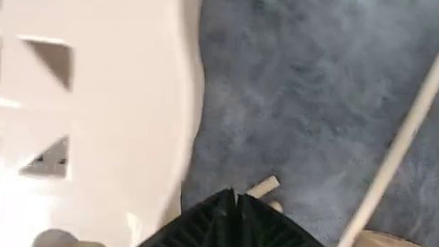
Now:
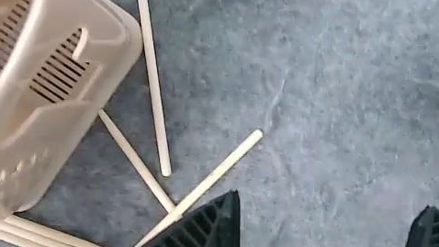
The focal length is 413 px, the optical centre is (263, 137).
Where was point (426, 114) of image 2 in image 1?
out of view
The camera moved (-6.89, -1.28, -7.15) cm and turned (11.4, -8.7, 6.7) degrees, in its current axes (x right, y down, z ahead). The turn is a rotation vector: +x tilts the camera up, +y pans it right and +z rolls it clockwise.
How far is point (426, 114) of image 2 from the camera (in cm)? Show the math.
In image 1: out of view, so can't triangulate
Depth ≈ 24.2 cm
